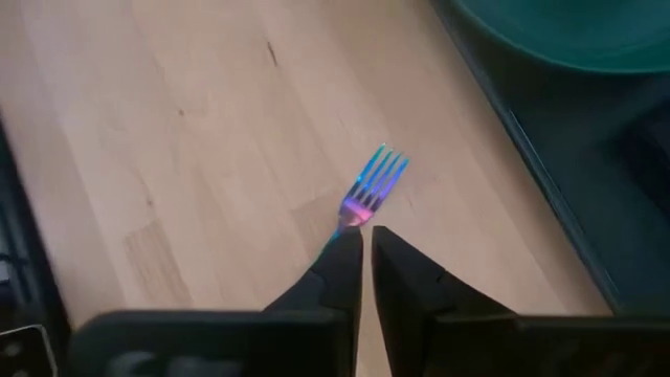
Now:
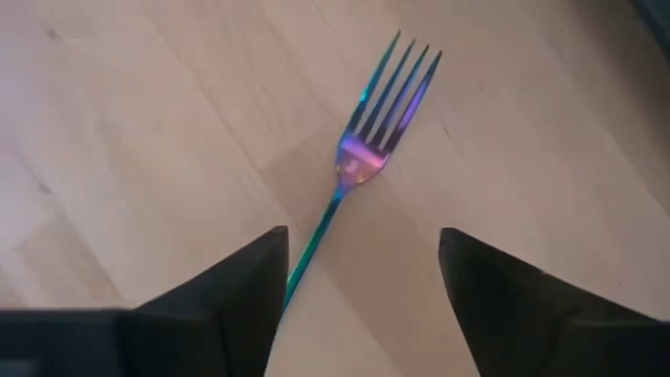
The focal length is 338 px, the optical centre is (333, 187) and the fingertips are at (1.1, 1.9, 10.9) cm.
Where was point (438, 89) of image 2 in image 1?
[405, 178]
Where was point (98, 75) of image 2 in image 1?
[202, 139]
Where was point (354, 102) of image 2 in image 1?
[354, 179]
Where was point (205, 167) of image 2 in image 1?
[256, 204]
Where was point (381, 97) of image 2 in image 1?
[371, 178]
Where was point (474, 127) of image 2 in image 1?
[426, 203]
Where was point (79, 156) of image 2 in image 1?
[177, 186]
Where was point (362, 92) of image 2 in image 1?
[359, 175]
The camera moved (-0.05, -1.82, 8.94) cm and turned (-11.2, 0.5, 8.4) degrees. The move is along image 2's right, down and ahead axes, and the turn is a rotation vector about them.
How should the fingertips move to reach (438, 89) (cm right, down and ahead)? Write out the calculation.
In image 1: (405, 178)
Lens distortion: small
Corrected for the turn = (405, 178) rotated by (11.2, -0.5, -8.4) degrees = (397, 100)
Shift in x = 397 - 438 = -41 px
Pixels from centre = 397 - 333 = 64 px
Depth = (focal length · move right - pixels from centre · move ahead) / shift = (338 · (-0.05) - 64 · 8.94) / (-41) = (-16.9 - 572.16) / (-41) = -589.06 / (-41) = 14.4 cm
Right of the camera = (x - centre x) · depth / focal length = (438 - 333) · 14.4 / 338 = 4.5 cm
Down from the camera = (y - centre y) · depth / focal length = (89 - 187) · 14.4 / 338 = -4.2 cm
Offset = (right, down, depth) - fingertips = (4.5, -4.2, 14.4) - (1.1, 1.9, 10.9) = (3.4, -6.1, 3.5) cm
Between the fingers? no
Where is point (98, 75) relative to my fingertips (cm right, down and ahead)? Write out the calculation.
In image 1: (202, 139)
Lens distortion: small
Corrected for the turn = (202, 139) rotated by (11.2, -0.5, -8.4) degrees = (182, 90)
Shift in x = 182 - 98 = 84 px
Pixels from centre = 182 - 333 = -151 px
Depth = (focal length · move right - pixels from centre · move ahead) / shift = (338 · (-0.05) - (-151) · 8.94) / 84 = (-16.9 - (-1349.94)) / 84 = 1333.04 / 84 = 15.9 cm
Right of the camera = (x - centre x) · depth / focal length = (98 - 333) · 15.9 / 338 = -11.1 cm
Down from the camera = (y - centre y) · depth / focal length = (75 - 187) · 15.9 / 338 = -5.3 cm
Offset = (right, down, depth) - fingertips = (-11.1, -5.3, 15.9) - (1.1, 1.9, 10.9) = (-12.2, -7.2, 5.0) cm
Between the fingers? no
